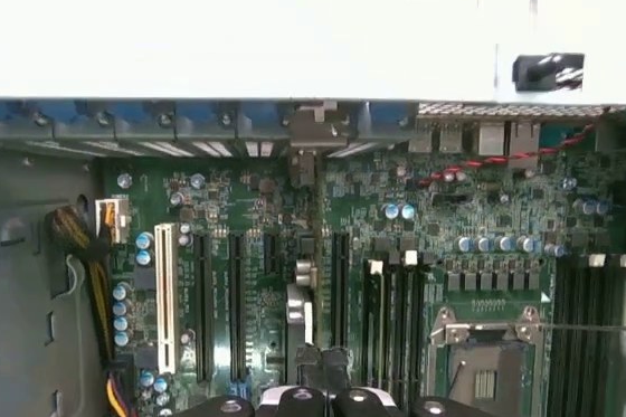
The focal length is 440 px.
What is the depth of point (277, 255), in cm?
26.3
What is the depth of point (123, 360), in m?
0.26
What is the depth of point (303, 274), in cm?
25.6
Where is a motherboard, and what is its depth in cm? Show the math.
Location: (411, 255)
Edge pixels: (112, 270), (556, 276)
Size in pixels = sqrt((556 - 112)**2 + (276 - 270)**2) = 444 px
Real size ~ 27.6 cm
Depth = focal length * real size / size in pixels = 440 * 27.6 / 444 = 27.4 cm
